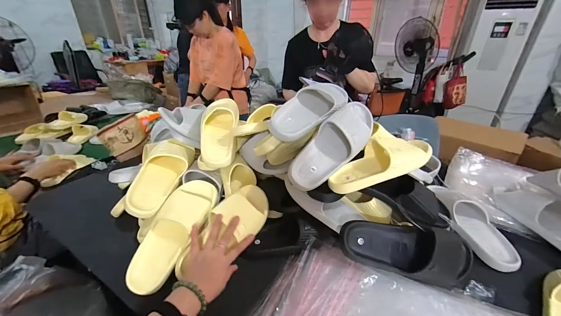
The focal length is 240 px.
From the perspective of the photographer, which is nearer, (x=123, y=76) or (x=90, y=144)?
(x=90, y=144)

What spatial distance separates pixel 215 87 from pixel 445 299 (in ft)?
4.812

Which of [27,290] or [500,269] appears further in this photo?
[27,290]

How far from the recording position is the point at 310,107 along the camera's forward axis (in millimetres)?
612

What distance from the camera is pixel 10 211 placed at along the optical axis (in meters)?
0.791

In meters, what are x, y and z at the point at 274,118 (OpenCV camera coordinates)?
(-0.013, -0.091, 0.551)

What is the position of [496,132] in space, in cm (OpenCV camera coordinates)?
(145.5, -17.1, 160.5)

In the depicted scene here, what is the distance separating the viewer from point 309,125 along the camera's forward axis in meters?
0.566

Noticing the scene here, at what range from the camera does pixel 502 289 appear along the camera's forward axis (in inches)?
20.10

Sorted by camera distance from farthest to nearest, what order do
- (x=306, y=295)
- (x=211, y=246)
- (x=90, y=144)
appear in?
(x=90, y=144), (x=211, y=246), (x=306, y=295)

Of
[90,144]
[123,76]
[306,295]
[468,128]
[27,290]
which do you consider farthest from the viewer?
[123,76]

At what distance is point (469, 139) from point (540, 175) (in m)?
1.168

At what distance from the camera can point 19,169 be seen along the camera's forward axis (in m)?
1.085

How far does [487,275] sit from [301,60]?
1061 millimetres

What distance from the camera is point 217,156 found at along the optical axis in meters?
0.608

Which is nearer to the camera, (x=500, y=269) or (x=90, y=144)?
(x=500, y=269)

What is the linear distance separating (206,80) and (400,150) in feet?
4.572

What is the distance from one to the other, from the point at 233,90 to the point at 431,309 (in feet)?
4.811

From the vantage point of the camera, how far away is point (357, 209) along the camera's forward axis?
24.02 inches

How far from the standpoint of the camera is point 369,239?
20.00 inches

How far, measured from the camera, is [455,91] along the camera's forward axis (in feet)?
7.400

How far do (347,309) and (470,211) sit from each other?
499 millimetres

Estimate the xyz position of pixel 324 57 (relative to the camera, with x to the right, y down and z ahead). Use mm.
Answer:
(191, -432, 1027)
